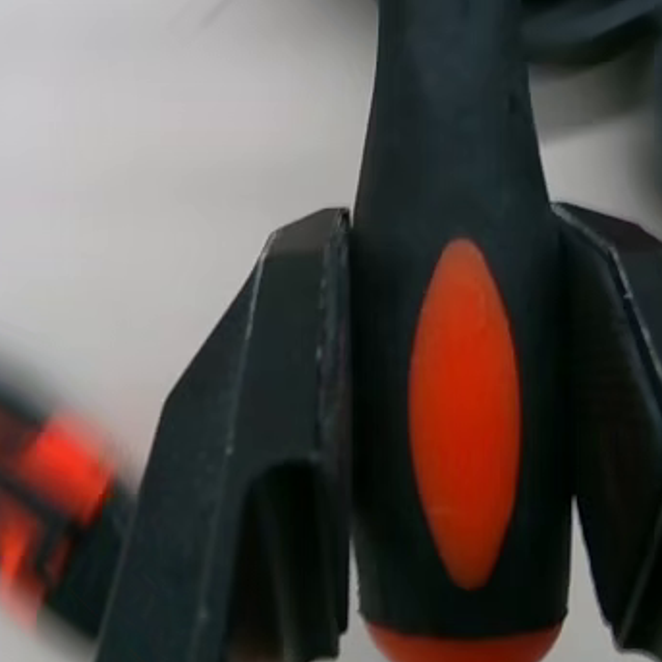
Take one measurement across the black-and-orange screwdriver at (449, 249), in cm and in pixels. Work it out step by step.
Physical size ≈ 2.1 cm
Endpoints: (351, 250), (560, 248)
Size in the image = sqrt((560 - 351)^2 + (250 - 248)^2) = 209 px
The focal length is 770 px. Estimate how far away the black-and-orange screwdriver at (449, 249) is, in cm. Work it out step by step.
Depth = focal length * physical size / size in the image = 770 * 2.1 / 209 = 7.7 cm
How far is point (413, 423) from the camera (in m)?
0.073
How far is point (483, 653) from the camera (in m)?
0.073
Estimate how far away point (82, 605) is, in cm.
17.6
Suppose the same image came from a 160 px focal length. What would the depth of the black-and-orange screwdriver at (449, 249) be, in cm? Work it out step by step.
Depth = focal length * physical size / size in the image = 160 * 2.1 / 209 = 1.6 cm
